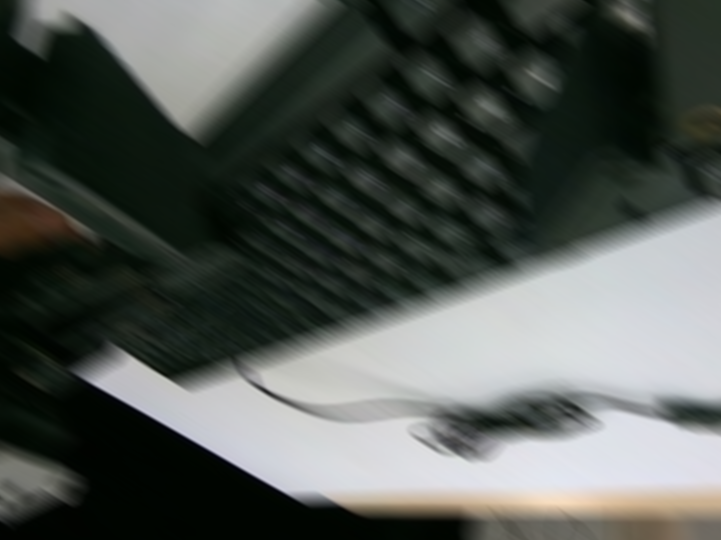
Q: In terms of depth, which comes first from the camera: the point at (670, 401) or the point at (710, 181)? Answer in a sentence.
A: Pretty sure it's the point at (710, 181).
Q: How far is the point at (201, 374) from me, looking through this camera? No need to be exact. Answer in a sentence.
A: It's roughly 399 millimetres from the lens.
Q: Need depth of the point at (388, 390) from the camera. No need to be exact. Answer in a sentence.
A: It's 367 millimetres away.
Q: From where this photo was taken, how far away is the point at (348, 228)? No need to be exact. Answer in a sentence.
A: It's about 220 millimetres away.
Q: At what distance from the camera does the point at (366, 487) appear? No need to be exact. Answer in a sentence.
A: Its depth is about 552 millimetres.
